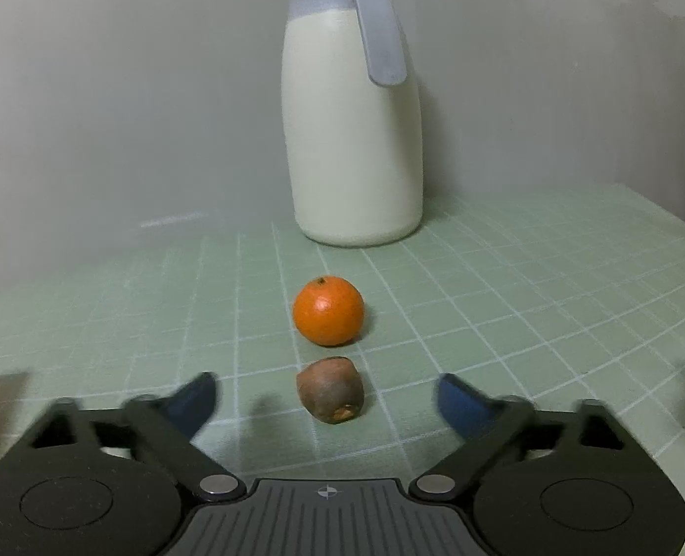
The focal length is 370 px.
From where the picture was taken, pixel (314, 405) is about 15.7 centimeters away.
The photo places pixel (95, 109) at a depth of 32.8 centimeters.
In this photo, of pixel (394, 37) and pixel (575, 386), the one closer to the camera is pixel (575, 386).
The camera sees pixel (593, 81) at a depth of 41.8 centimeters.
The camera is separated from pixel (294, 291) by 27.7 centimeters.
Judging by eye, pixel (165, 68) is 33.0 centimeters from the camera.
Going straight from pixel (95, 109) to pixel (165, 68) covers 9.8 centimeters.
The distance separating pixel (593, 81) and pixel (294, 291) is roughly 55.6 centimeters.
